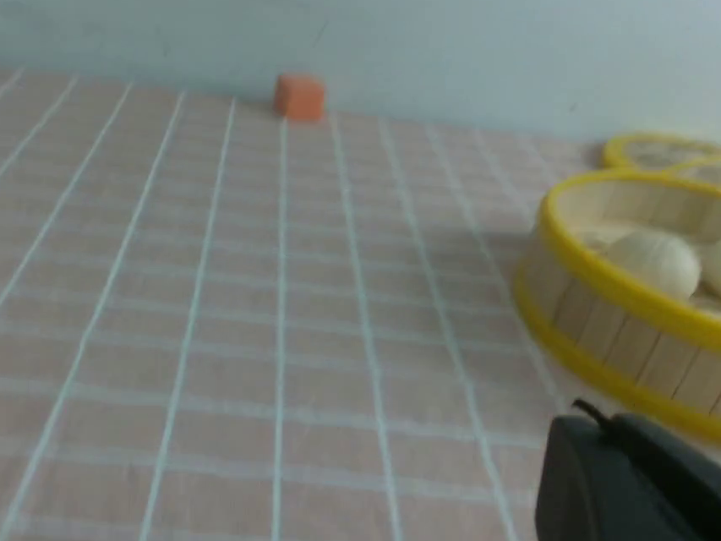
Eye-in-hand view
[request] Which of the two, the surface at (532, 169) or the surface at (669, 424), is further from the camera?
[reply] the surface at (532, 169)
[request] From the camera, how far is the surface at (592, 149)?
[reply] 79.5 cm
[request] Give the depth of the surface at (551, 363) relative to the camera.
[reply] 43.5 cm
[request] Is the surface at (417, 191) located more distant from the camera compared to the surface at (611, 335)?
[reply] yes
